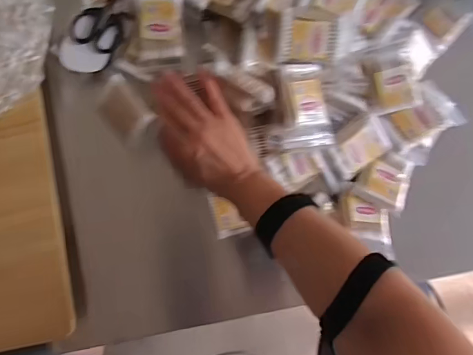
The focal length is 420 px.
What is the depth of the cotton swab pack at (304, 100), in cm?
47.6
